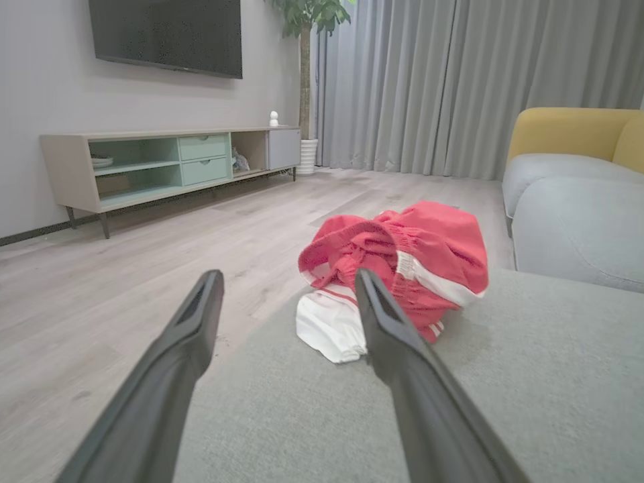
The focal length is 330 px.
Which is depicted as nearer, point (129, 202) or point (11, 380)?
point (11, 380)

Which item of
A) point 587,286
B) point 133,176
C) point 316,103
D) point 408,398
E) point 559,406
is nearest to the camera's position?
point 408,398

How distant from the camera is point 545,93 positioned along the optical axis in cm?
315.7

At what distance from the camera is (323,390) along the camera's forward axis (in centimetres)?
26.0

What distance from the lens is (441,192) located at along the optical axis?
9.217ft

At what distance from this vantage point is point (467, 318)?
1.144ft

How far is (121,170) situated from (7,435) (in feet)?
4.577

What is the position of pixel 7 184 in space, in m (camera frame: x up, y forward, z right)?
(0.285, 1.416, -1.525)

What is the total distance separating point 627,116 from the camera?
2.268 meters

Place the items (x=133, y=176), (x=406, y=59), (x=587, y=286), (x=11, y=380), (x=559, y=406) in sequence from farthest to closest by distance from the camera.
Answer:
(x=406, y=59) > (x=133, y=176) > (x=11, y=380) > (x=587, y=286) > (x=559, y=406)

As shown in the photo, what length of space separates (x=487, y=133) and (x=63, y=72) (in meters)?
3.504

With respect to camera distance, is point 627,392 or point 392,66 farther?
point 392,66

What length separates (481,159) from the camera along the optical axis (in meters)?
3.513

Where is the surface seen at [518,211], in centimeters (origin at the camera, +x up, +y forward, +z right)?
(12.4, 145.0, 82.1)

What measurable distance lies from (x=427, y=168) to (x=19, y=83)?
11.433 feet

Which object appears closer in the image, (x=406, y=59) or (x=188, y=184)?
(x=188, y=184)

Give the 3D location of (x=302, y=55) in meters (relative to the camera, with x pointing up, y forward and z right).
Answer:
(1.812, 3.234, -0.187)

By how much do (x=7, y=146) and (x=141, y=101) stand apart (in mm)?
809

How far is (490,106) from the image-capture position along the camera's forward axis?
10.994 ft

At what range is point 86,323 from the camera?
3.060 ft

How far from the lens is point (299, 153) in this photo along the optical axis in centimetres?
312.4

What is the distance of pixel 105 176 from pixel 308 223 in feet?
3.903

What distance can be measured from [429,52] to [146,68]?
2722 millimetres
